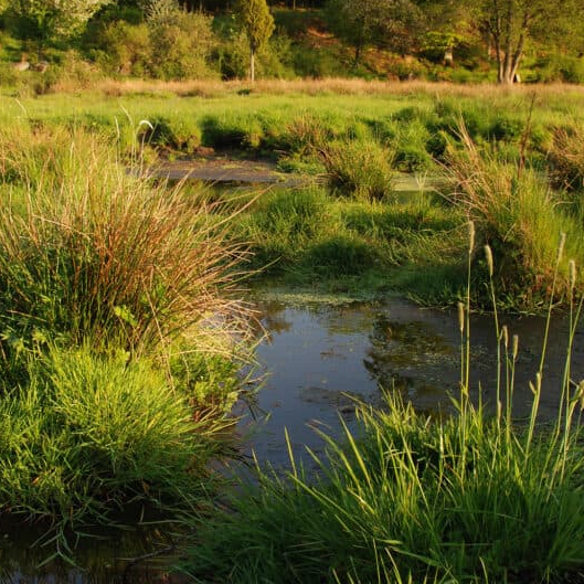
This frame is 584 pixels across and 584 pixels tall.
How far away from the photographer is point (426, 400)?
5.00 metres

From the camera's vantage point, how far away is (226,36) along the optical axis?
1607 inches

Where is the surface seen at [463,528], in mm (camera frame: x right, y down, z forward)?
(604, 834, 2891)

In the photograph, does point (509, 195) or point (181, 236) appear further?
point (509, 195)

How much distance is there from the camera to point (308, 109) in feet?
59.7

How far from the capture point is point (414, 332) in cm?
642

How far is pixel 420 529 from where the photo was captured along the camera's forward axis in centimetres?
282

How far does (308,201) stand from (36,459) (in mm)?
6146

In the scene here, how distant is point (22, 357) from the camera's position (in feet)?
14.7

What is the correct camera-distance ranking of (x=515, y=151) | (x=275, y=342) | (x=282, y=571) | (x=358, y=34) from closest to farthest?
(x=282, y=571), (x=275, y=342), (x=515, y=151), (x=358, y=34)

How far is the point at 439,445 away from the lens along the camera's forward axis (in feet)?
10.2

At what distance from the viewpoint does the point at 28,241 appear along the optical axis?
4812 mm

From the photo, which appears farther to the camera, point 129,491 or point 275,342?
point 275,342

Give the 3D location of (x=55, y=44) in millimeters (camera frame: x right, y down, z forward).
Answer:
(-12103, -12663, 40410)

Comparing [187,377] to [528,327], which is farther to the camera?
[528,327]

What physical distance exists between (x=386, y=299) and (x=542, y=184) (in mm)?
1984

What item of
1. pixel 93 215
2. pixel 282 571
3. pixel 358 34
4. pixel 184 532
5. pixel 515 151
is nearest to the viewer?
pixel 282 571

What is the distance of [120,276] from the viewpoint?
4673mm

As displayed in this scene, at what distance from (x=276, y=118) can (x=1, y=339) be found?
540 inches

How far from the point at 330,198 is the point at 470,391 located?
6076mm

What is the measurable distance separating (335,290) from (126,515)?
413 cm

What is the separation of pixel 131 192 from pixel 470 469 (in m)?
2.65

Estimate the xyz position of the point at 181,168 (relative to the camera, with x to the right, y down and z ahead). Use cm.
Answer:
(-214, -240, 1547)
